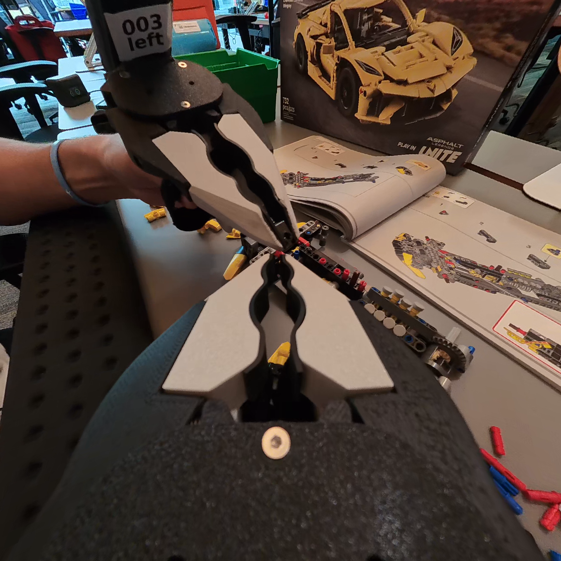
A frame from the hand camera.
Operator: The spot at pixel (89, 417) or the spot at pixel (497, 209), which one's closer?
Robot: The spot at pixel (89, 417), by the look of it.
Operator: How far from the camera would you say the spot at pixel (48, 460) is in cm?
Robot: It's 13.8 centimetres away.
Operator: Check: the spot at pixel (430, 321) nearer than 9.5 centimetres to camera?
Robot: nope
